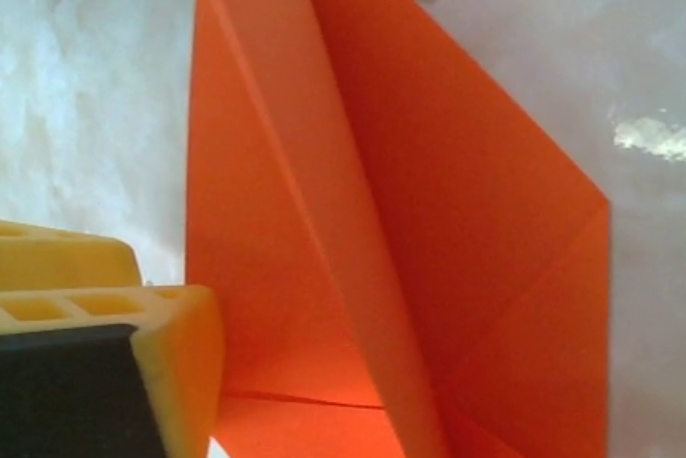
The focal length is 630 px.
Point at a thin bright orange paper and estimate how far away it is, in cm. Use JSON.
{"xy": [398, 243], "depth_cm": 12.6}
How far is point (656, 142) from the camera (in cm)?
9.8
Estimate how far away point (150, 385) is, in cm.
9.5
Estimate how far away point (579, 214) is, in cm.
10.7
